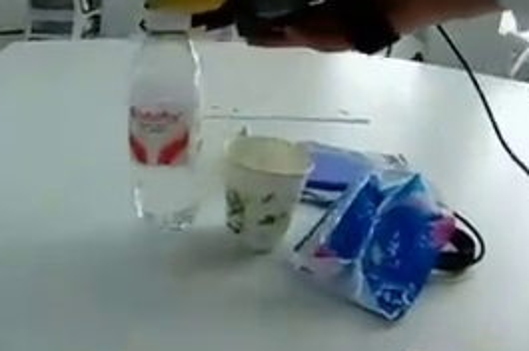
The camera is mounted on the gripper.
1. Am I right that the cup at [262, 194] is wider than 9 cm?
No
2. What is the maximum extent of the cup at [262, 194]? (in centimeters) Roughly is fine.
10 cm
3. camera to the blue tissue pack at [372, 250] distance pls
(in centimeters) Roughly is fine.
33 cm
